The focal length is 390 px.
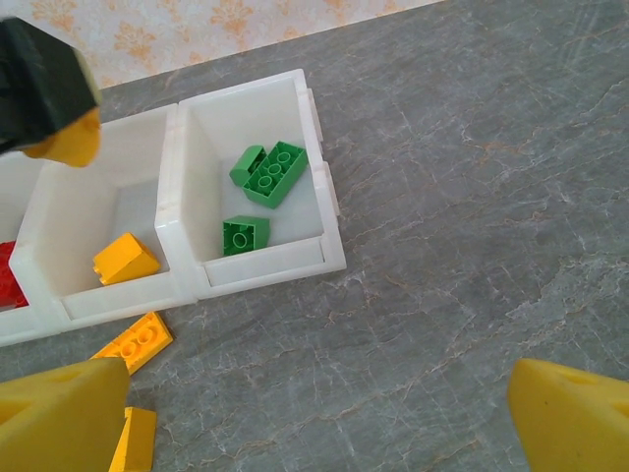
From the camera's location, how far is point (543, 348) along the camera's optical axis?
25.9 cm

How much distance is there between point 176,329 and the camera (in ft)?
1.057

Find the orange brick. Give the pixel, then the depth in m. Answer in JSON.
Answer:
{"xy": [126, 258], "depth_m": 0.329}

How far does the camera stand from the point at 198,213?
31.0 cm

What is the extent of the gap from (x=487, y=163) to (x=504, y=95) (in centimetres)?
9.3

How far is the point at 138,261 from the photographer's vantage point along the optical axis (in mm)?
332

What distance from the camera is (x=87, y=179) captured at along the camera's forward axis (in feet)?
1.227

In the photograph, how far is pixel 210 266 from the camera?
11.48 inches

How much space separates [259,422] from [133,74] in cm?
52.3

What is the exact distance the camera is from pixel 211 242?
32.4 cm

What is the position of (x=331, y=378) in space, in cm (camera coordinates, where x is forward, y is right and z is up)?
(27.7, 1.0, -10.5)

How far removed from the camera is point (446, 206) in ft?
1.089

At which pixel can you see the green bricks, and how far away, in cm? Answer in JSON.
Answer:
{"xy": [265, 172], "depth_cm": 36.9}

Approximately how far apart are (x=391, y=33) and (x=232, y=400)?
0.452 meters

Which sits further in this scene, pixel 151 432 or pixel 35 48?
pixel 151 432

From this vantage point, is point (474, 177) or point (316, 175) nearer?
point (316, 175)

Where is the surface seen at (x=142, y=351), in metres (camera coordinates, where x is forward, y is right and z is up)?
(0.308, -0.142, -0.096)

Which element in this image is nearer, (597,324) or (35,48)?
(35,48)

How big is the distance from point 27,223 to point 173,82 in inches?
11.63
